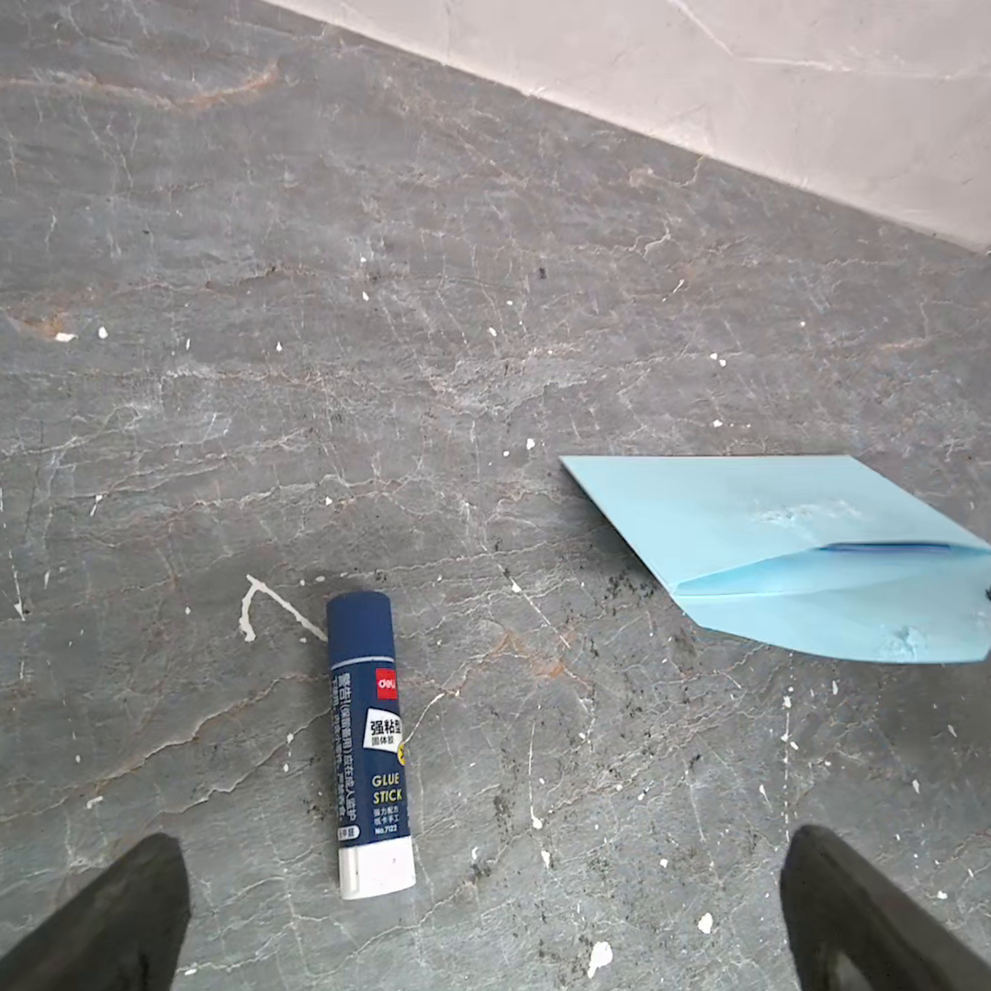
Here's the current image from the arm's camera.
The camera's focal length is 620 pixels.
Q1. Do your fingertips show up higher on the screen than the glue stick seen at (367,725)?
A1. No.

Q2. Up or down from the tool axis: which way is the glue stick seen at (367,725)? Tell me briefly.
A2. Move the gripper down.

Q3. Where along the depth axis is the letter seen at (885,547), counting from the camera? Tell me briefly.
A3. Its depth is about 31.7 cm.

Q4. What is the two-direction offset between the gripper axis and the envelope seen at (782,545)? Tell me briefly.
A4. Go 15.4 cm right and 6.3 cm down.

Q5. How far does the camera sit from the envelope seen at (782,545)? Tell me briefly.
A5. Somewhere near 31.5 cm.

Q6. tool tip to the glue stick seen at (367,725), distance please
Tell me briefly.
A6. It measures 13.2 cm.

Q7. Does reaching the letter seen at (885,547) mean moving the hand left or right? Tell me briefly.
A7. Right, as far as I can tell.

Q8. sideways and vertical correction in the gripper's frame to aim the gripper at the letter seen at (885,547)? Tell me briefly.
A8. Move the gripper 20.8 cm right and 6.6 cm down.

